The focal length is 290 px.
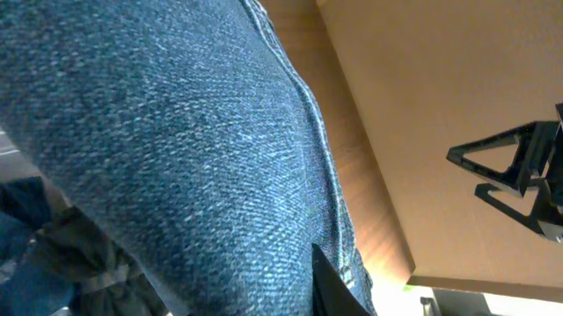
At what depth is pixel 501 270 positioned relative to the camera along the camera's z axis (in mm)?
678

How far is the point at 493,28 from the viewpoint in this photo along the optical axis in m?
0.561

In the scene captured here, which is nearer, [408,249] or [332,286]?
[332,286]

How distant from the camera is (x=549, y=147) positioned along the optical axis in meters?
0.253

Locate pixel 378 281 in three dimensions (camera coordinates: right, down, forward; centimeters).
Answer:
(22.7, 29.1, 67.5)

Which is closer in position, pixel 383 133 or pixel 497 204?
pixel 497 204

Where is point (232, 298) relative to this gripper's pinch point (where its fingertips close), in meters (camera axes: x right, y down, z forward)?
(-0.010, -0.004, -0.034)

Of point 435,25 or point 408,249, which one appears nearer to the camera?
point 435,25

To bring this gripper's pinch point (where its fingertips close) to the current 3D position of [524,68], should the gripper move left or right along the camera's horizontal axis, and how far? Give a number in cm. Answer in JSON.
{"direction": "right", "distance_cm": 47.0}

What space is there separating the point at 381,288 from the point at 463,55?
21.87 inches

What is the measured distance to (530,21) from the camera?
525 mm

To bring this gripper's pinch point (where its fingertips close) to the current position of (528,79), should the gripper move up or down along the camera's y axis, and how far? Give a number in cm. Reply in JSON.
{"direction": "up", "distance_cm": 18.9}

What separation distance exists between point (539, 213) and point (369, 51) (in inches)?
22.29

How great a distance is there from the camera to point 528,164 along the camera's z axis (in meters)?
0.251

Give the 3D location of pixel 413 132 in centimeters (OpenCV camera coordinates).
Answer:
(33.0, -6.6, 72.3)

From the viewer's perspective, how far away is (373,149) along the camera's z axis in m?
0.801

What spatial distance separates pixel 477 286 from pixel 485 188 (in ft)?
1.652

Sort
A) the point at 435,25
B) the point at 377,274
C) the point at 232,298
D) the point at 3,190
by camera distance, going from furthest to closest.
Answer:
the point at 377,274, the point at 435,25, the point at 3,190, the point at 232,298

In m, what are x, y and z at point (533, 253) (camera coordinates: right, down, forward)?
(0.555, 0.209, 0.626)

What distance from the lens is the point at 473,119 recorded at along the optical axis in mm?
629

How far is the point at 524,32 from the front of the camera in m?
0.534

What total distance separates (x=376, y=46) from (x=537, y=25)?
1.002 feet

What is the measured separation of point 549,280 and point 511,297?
0.272 ft

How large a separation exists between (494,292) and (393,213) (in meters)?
0.284

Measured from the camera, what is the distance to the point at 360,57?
754mm

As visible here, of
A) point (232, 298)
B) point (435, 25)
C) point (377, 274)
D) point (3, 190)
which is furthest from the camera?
point (377, 274)

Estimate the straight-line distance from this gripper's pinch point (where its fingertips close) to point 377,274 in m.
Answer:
0.671
